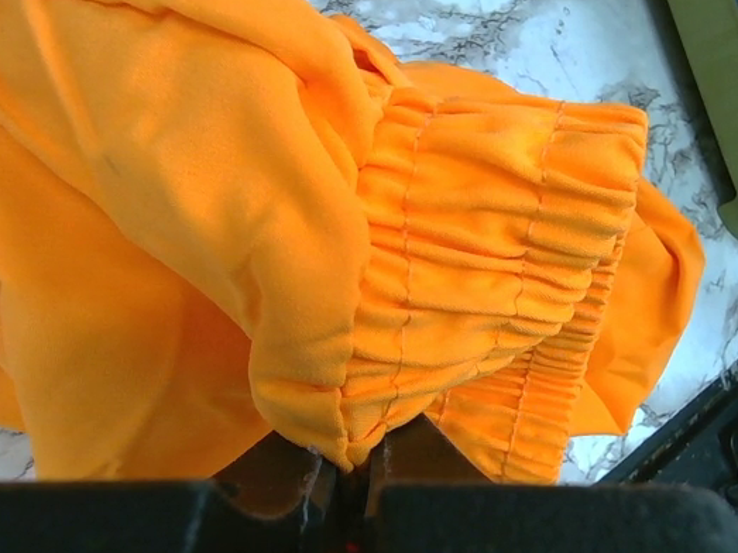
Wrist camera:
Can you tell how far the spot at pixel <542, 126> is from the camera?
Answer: 10.2cm
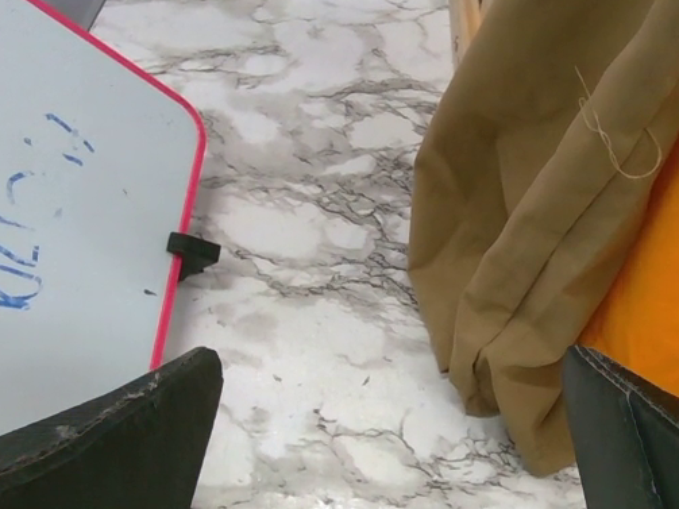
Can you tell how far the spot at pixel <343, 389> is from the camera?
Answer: 36.3cm
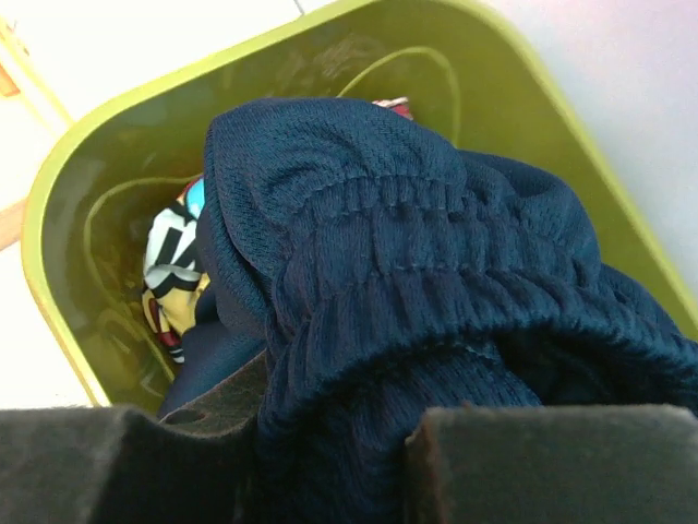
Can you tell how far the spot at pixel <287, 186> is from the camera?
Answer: 10.4cm
